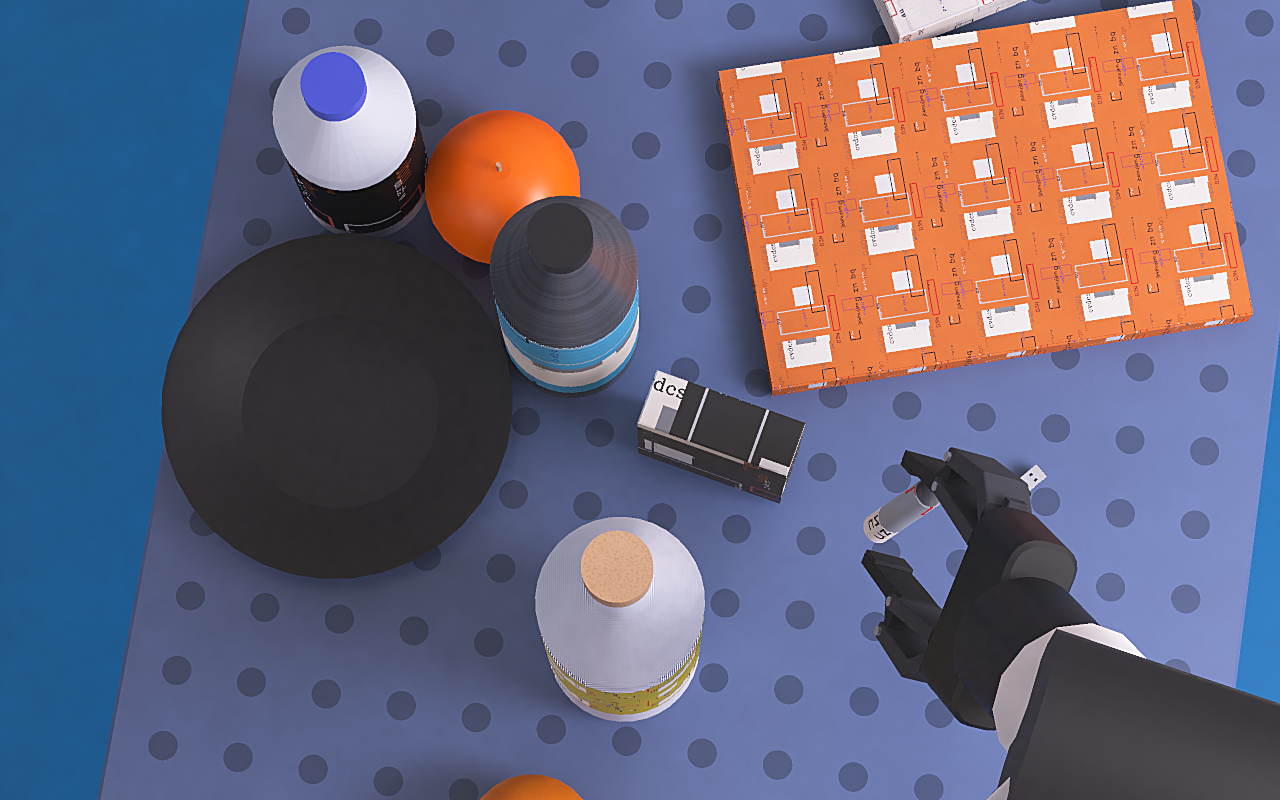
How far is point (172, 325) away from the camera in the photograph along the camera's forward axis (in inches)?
93.35

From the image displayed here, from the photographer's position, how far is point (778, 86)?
1.680 metres

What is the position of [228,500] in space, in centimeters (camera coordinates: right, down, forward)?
(-20.7, 5.1, 164.5)

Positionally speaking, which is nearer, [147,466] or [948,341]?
[948,341]

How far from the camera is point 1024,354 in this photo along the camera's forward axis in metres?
1.666

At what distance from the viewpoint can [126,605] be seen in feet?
7.657

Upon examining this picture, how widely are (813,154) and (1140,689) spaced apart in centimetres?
49.6

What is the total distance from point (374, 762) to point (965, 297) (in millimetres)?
379

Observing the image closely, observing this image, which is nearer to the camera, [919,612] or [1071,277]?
[919,612]

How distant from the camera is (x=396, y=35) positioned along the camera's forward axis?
1.704 metres

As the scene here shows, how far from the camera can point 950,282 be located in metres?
1.660

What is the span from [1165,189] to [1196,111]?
0.045 meters

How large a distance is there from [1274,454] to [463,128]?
917mm

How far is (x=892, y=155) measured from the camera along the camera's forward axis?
1673 millimetres

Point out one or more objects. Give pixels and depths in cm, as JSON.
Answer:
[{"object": "battery", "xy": [900, 512], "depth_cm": 151.7}, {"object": "bottle", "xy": [621, 617], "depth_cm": 139.5}]

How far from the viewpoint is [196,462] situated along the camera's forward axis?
164.7 centimetres

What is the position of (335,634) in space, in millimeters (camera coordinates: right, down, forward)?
(-153, 118, 1647)
